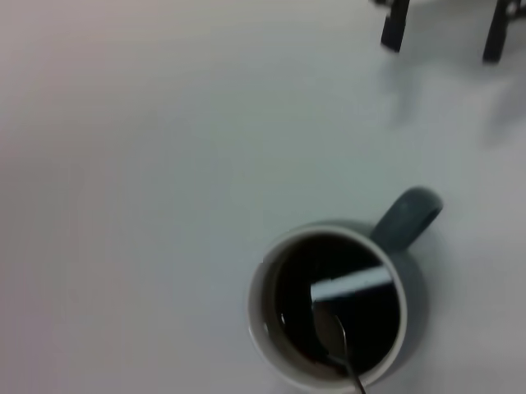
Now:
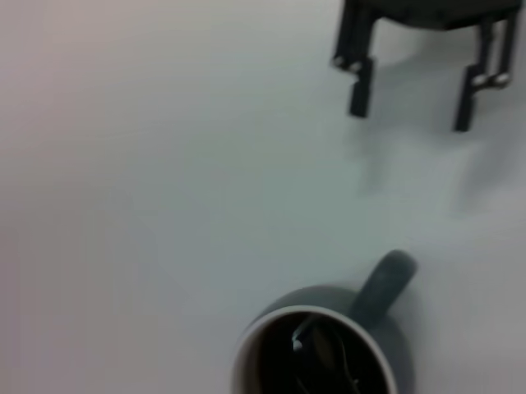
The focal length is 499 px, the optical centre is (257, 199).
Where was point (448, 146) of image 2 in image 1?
[478, 84]
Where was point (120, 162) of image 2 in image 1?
[153, 98]
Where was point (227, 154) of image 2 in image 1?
[256, 92]
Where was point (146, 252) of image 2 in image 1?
[175, 185]
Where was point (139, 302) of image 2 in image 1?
[167, 232]
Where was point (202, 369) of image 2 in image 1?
[224, 297]
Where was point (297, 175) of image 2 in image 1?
[324, 112]
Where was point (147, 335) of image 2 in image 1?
[174, 263]
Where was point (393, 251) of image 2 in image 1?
[415, 186]
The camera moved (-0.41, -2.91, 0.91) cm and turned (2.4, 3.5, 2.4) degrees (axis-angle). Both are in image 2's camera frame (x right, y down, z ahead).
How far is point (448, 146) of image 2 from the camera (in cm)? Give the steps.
Match in image 1: (478, 84)
Lens distortion: small
With the camera's turn undone = (478, 84) rotated by (-2.4, -3.5, -2.4) degrees = (436, 100)
Parallax in y = 100 - 146 = -46 px
Pixels from centre = 100 - 199 = -99 px
Depth = (focal length · move down - pixels from centre · move ahead) / parallax = (499 · (-2.91) - (-99) · 0.91) / (-46) = (-1452.09 - (-90.09)) / (-46) = -1362 / (-46) = 29.6 cm
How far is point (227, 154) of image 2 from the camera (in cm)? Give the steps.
Match in image 1: (256, 92)
Lens distortion: small
With the camera's turn undone = (256, 92) rotated by (-2.4, -3.5, -2.4) degrees = (222, 114)
Parallax in y = 114 - 154 = -40 px
Pixels from centre = 114 - 199 = -85 px
Depth = (focal length · move down - pixels from centre · move ahead) / parallax = (499 · (-2.91) - (-85) · 0.91) / (-40) = (-1452.09 - (-77.35)) / (-40) = -1374.74 / (-40) = 34.4 cm
